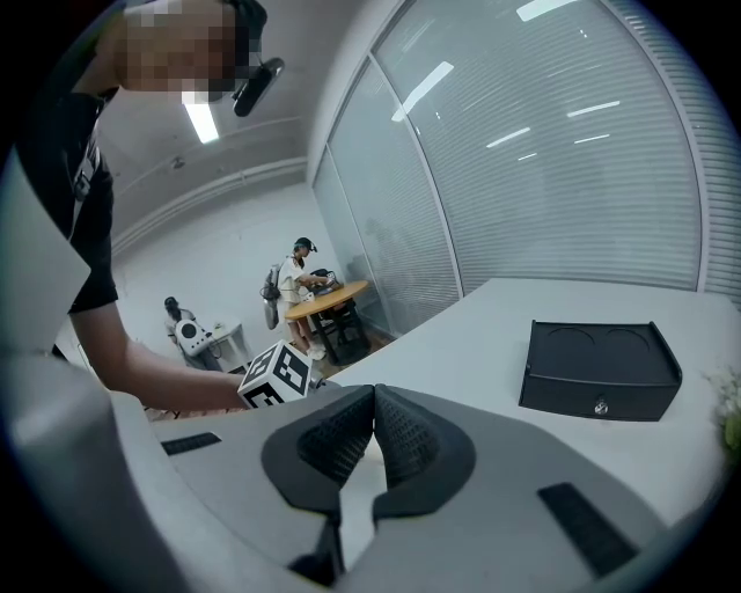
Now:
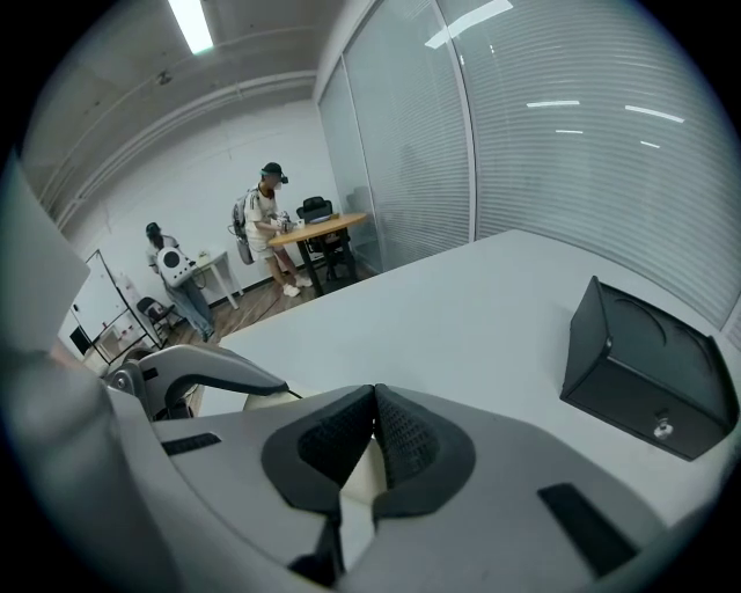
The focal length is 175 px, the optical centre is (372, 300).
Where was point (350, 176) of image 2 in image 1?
[347, 247]
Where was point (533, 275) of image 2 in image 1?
[502, 317]
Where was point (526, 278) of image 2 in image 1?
[496, 322]
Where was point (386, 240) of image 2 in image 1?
[388, 301]
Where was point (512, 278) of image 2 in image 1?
[485, 325]
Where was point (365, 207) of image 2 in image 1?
[365, 274]
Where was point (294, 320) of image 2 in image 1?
hidden
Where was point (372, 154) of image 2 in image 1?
[363, 228]
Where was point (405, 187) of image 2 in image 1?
[396, 253]
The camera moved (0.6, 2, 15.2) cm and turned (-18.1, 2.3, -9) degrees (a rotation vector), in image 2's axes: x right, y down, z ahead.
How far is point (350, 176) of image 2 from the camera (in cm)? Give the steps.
Same point in image 1: (347, 247)
Lens distortion: too large to triangulate
Depth by eye ≈ 191.4 cm
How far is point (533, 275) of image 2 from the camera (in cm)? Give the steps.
Same point in image 1: (502, 317)
Lens distortion: too large to triangulate
Depth by eye ≈ 29.7 cm
